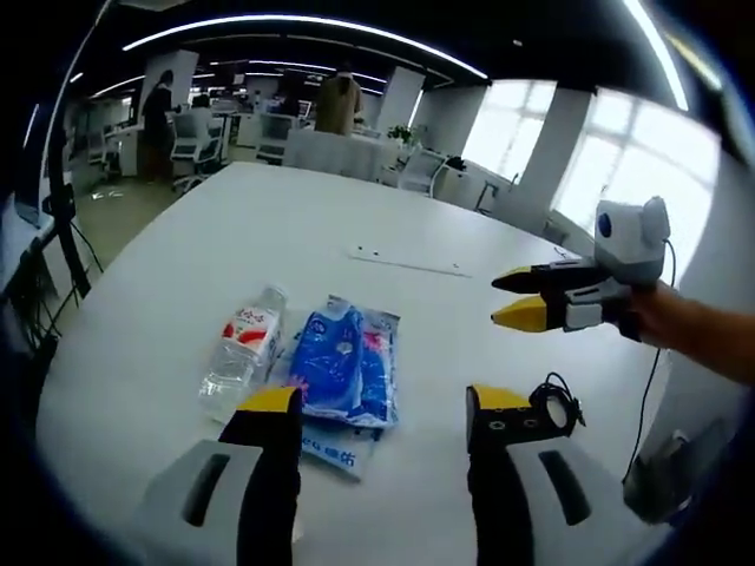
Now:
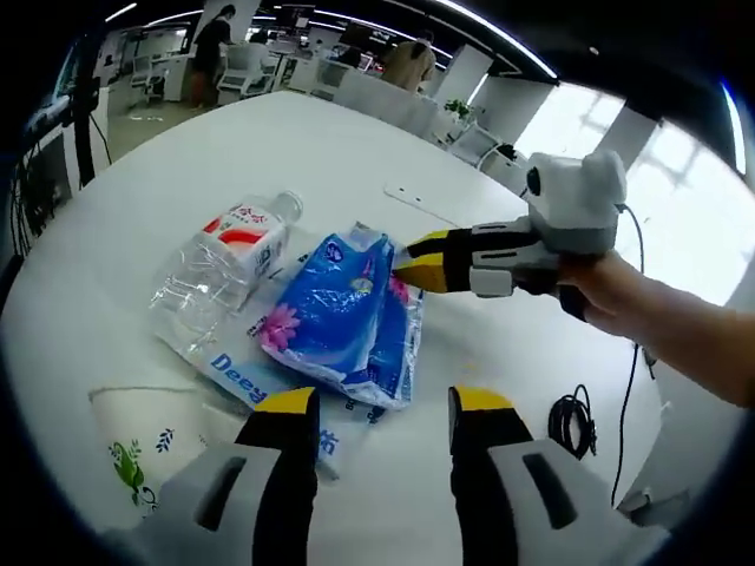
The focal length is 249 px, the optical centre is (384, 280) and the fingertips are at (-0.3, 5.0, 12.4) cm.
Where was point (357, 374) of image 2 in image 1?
[356, 409]
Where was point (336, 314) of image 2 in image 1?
[332, 373]
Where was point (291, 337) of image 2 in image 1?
[306, 396]
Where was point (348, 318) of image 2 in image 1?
[341, 374]
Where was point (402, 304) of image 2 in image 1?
[378, 354]
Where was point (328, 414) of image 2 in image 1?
[343, 440]
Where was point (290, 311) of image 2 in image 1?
[300, 379]
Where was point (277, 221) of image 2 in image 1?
[272, 316]
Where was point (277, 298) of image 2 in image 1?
[288, 371]
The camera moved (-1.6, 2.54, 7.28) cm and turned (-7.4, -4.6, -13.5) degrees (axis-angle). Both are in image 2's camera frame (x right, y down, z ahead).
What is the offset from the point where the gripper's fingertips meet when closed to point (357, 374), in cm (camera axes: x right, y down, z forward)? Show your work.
In image 1: (356, 409)
Lens distortion: too large to triangulate
Estimated depth ≈ 13.5 cm
Right of the camera ≈ -1.5 cm
Down from the camera ≈ 5.4 cm
From the fingertips = (right, down, depth) - fingertips = (-1.5, 5.4, 13.5) - (-0.3, 5.0, 12.4) = (-1.2, 0.4, 1.1) cm
Would the fingertips close on that exact spot? maybe
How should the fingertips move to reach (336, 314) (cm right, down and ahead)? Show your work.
In image 1: (332, 373)
Lens distortion: too large to triangulate
Estimated depth ≈ 16.2 cm
Right of the camera = (x - centre x) · depth / focal length = (336 - 384) · 16.2 / 249 = -3.1 cm
Down from the camera = (y - centre y) · depth / focal length = (314 - 280) · 16.2 / 249 = 2.2 cm
From the fingertips = (right, down, depth) - fingertips = (-3.1, 2.2, 16.2) - (-0.3, 5.0, 12.4) = (-2.8, -2.8, 3.8) cm
Would the fingertips close on that exact spot? no
